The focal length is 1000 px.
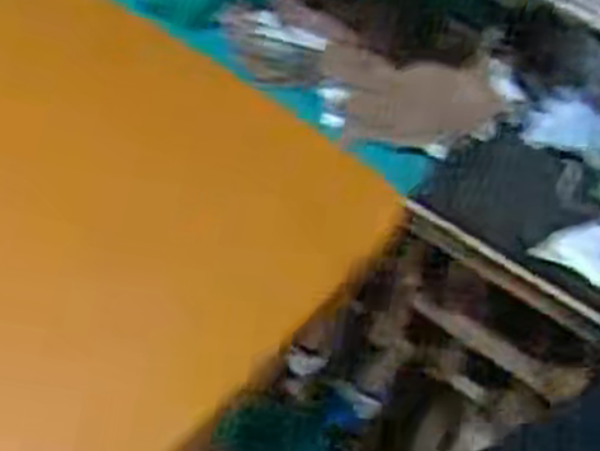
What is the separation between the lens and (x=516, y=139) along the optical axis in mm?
1069

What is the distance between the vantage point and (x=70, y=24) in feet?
3.140

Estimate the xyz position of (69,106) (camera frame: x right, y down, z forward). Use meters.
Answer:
(-0.227, -0.117, 0.966)

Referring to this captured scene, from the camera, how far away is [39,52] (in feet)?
3.076

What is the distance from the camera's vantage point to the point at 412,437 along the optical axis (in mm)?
1543

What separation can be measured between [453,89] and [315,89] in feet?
0.494

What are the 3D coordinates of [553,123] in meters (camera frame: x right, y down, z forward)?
(0.263, -0.108, 1.076)

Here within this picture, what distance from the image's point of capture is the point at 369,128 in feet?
3.538

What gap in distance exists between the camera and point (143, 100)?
39.12 inches

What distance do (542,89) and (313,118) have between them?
0.820 feet

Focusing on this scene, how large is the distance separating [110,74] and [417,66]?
356mm

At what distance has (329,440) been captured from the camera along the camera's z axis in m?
1.454

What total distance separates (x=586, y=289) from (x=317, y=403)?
0.532 m

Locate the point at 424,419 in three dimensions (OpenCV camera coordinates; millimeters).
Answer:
(180, 284, 1541)

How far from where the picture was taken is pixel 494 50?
112.4 cm

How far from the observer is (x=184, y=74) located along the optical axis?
100.1 cm

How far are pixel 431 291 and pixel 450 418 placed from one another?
1.448ft
